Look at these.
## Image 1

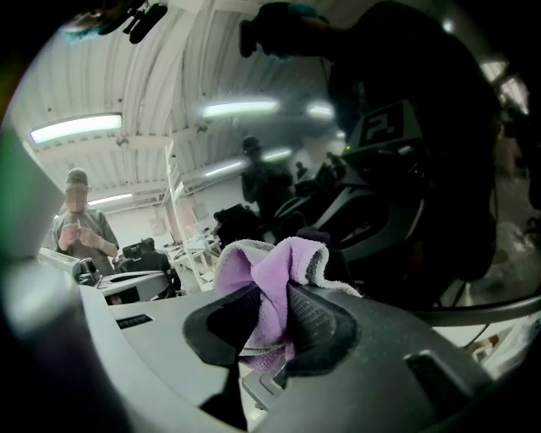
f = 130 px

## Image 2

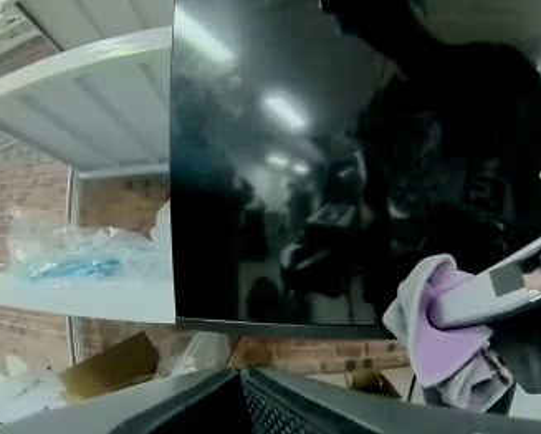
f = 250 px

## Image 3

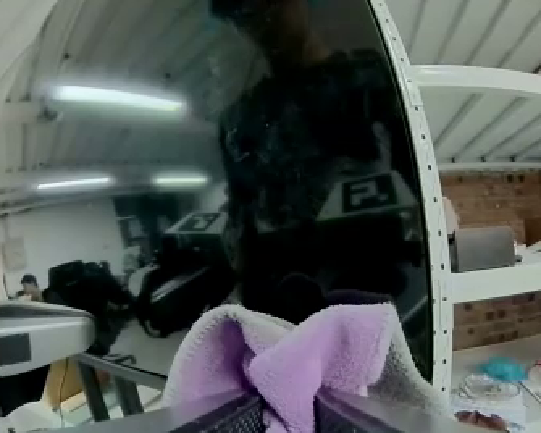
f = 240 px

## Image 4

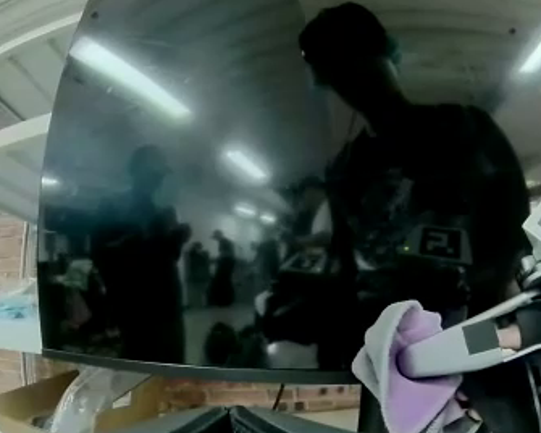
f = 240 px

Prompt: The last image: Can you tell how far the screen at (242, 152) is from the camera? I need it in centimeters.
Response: ~27.4cm

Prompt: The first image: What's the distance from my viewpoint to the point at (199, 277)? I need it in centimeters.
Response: ~110.0cm

